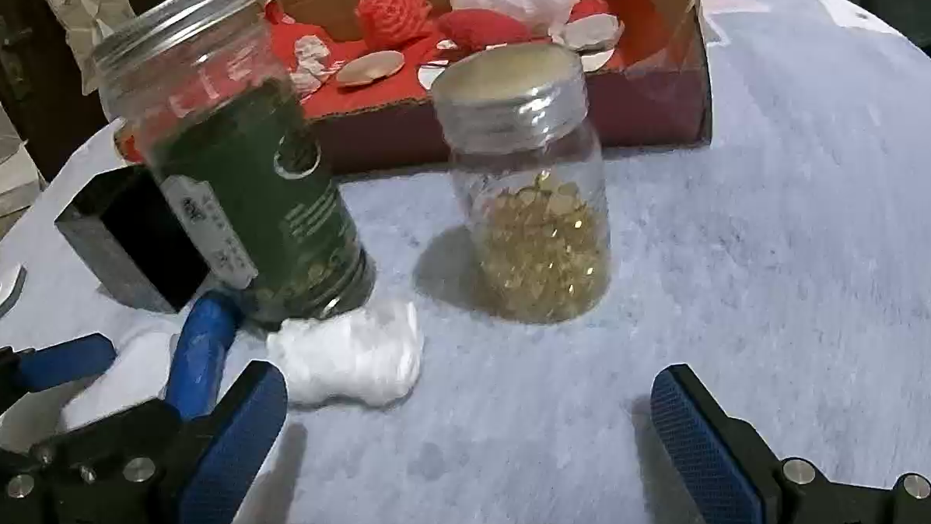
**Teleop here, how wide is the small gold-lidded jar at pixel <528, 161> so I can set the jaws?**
0.040 meters

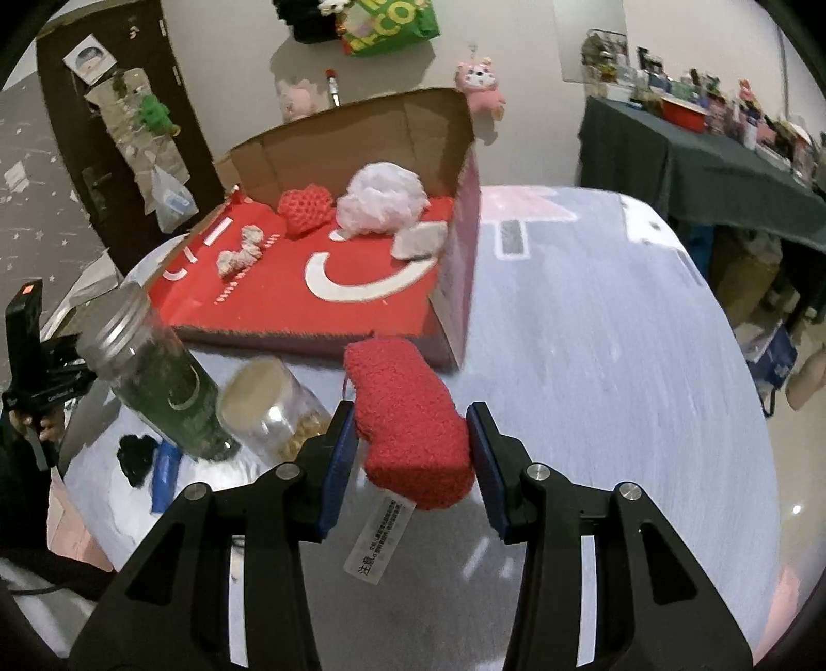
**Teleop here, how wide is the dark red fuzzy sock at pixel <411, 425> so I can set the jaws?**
0.035 meters

